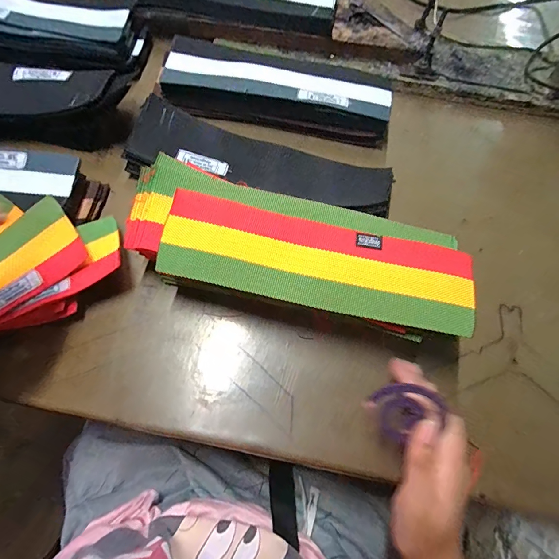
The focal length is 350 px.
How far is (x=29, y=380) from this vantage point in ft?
1.075

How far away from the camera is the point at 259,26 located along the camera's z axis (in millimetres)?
470

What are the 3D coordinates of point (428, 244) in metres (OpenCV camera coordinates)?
(0.135, -0.032, 0.315)

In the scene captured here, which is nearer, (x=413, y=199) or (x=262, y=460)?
(x=413, y=199)

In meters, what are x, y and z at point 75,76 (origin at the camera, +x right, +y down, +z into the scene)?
(-0.239, -0.238, 0.408)

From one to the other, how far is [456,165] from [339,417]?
347 mm

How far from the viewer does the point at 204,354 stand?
352mm

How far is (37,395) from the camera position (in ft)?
1.073

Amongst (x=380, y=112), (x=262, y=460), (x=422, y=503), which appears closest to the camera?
(x=422, y=503)

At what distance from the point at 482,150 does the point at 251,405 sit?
0.432 metres

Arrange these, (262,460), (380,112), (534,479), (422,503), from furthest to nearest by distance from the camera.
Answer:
1. (262,460)
2. (380,112)
3. (534,479)
4. (422,503)

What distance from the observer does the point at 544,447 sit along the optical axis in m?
0.337

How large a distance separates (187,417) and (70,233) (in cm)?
21.5

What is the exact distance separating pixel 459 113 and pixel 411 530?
0.495m

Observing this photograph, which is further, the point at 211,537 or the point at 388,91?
the point at 388,91

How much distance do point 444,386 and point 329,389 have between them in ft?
0.380

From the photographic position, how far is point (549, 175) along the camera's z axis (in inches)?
17.70

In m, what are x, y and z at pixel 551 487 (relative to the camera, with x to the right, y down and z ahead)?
(0.255, 0.195, 0.326)

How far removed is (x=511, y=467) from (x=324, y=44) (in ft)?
1.775

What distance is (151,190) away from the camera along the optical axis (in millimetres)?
324

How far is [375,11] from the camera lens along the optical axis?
1.581 feet

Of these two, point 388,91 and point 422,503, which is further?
point 388,91

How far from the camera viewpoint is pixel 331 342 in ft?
1.195
